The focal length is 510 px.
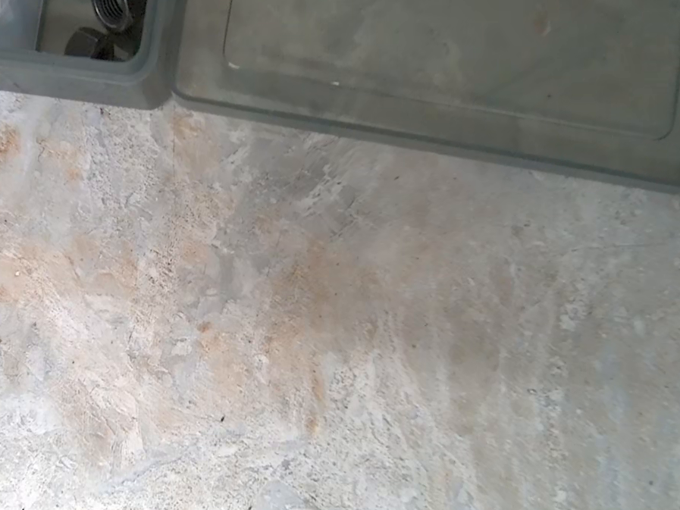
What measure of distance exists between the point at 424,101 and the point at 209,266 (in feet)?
0.343

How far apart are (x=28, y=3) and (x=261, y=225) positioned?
0.130m

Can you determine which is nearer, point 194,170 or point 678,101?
point 194,170

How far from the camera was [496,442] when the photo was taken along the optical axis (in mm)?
217

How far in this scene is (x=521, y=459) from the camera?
218 millimetres

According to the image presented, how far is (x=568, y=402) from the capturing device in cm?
22.2

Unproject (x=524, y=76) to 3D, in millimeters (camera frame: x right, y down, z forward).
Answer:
(65, -63, 227)

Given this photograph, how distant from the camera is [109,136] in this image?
0.203 m

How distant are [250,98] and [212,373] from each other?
0.355ft

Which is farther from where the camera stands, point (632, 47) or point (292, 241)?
point (632, 47)

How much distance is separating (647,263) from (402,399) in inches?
3.90

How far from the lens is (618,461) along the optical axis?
22.3cm

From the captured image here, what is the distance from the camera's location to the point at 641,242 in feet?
0.754

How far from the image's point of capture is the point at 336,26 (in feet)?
0.717

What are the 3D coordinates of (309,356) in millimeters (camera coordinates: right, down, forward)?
(-14, 39, 209)

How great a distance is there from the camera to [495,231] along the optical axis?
0.223 meters

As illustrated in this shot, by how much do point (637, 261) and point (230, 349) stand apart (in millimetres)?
153

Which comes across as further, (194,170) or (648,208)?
(648,208)

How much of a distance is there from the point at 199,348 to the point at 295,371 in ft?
0.130

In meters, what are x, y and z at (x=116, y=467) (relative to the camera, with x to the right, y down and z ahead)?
(-0.092, 0.084, 0.195)

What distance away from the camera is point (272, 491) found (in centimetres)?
20.4
